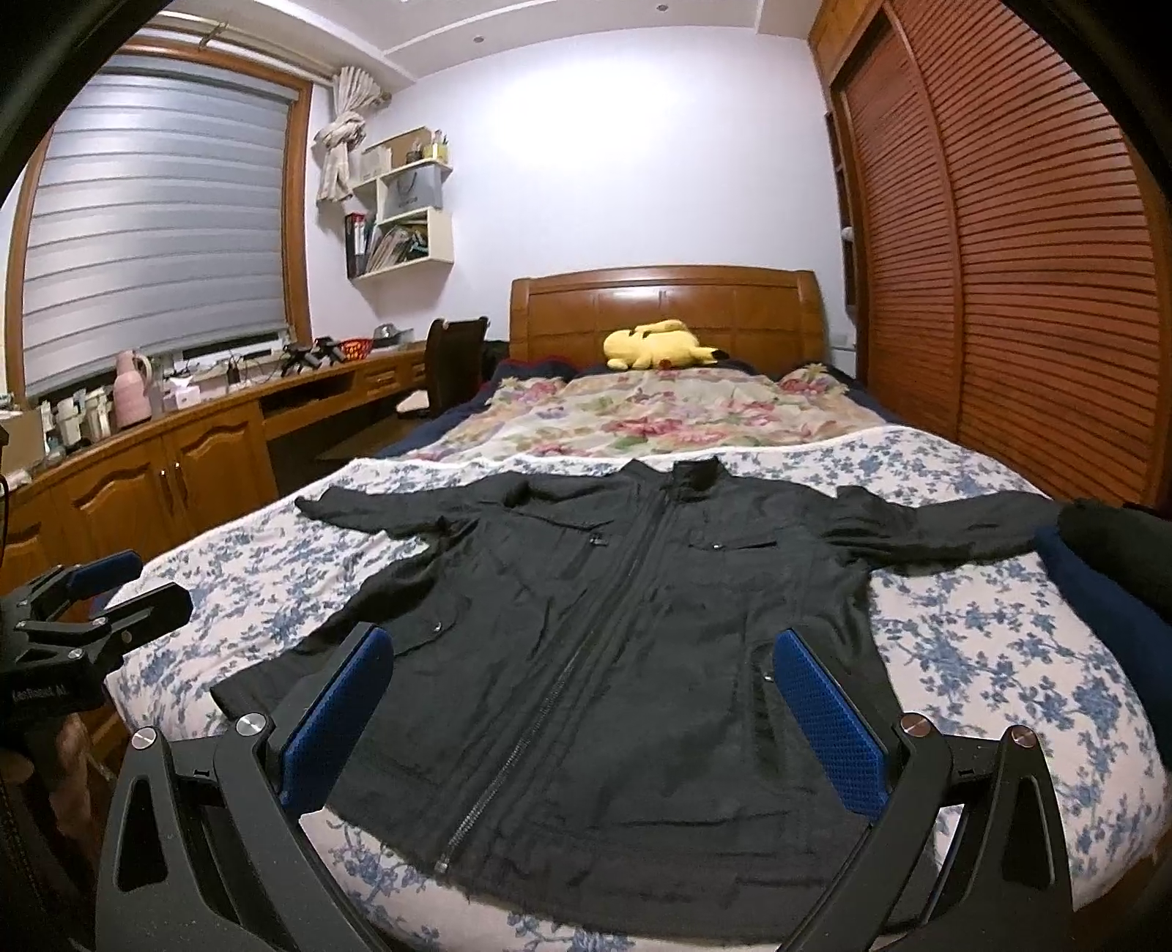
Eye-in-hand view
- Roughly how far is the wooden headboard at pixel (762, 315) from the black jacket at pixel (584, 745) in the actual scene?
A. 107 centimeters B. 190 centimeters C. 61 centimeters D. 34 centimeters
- B
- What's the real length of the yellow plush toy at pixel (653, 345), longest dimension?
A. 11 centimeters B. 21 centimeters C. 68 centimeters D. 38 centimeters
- D
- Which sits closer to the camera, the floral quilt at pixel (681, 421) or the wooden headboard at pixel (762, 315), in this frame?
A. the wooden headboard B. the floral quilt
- B
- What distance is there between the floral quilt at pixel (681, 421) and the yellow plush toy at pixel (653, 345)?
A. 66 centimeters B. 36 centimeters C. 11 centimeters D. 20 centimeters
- A
